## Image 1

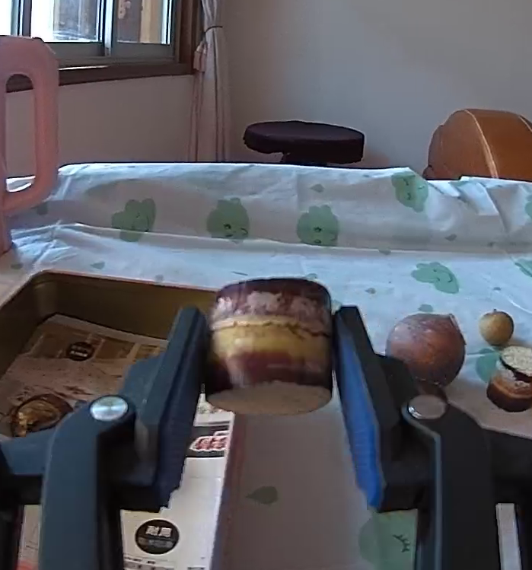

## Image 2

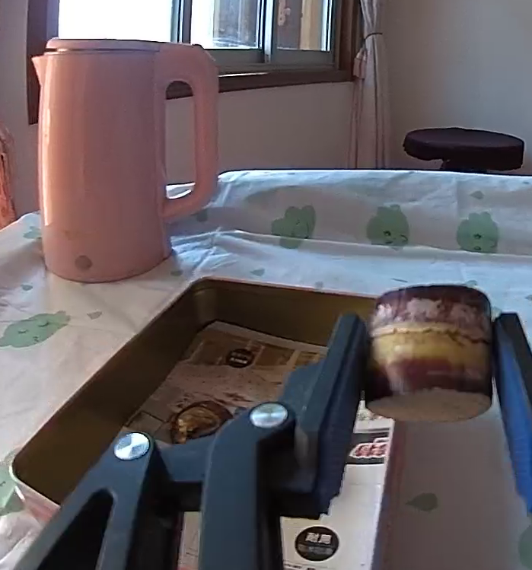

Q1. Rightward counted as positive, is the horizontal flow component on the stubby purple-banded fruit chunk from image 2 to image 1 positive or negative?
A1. Negative.

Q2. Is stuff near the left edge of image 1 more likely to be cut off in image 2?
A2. No.

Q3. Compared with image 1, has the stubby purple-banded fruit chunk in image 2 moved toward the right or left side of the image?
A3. Right.

